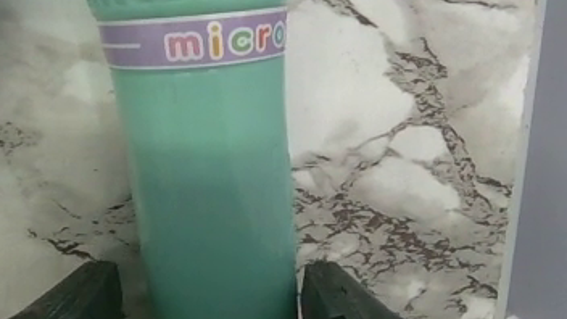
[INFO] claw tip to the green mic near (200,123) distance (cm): 4.5
